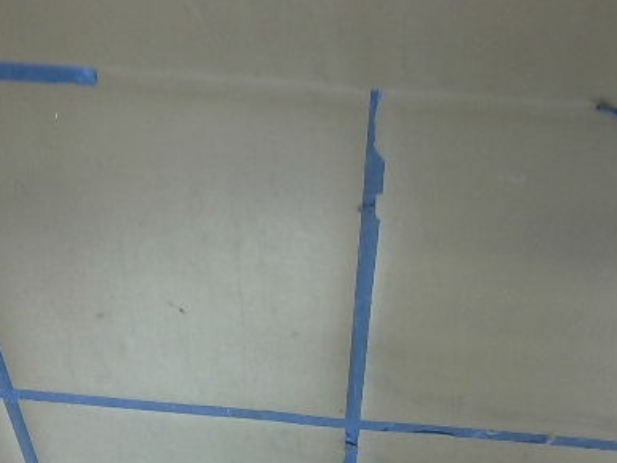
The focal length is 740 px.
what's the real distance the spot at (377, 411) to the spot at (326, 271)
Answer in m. 0.125
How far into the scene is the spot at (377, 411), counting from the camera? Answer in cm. 49.0
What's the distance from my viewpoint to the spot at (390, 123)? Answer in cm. 35.9
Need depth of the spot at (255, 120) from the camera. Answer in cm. 36.6
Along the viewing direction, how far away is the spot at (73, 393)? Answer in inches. 20.0
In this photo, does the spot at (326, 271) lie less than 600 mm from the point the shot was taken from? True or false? true
